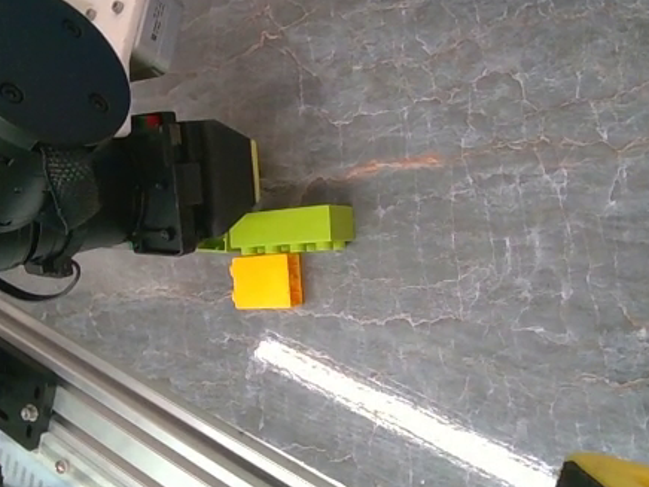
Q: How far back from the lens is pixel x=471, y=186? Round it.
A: 30 cm.
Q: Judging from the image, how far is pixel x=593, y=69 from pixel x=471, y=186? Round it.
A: 8 cm.
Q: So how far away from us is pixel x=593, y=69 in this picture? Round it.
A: 28 cm.
